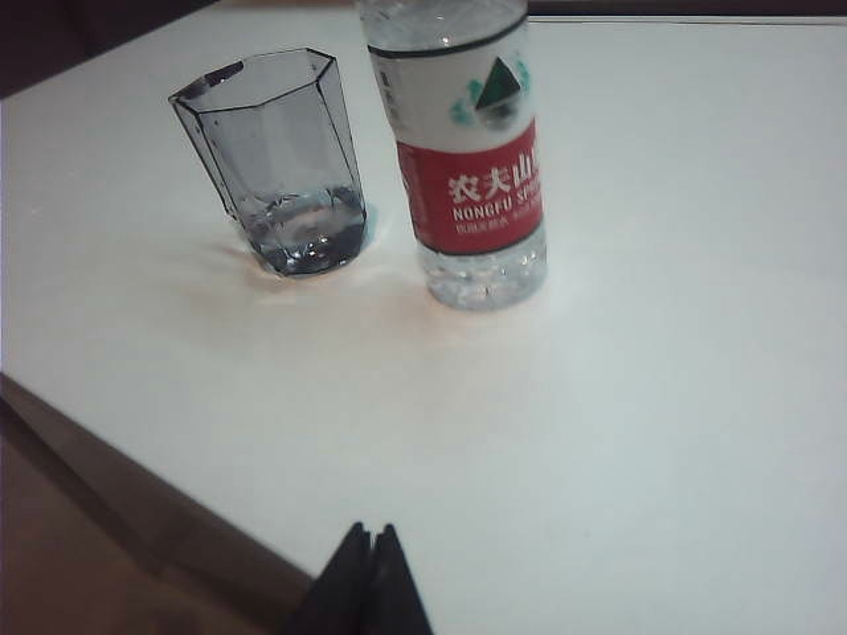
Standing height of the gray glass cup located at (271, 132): 0.10 metres
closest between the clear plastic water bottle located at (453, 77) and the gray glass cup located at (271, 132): The clear plastic water bottle
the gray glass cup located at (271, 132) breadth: 0.08 metres
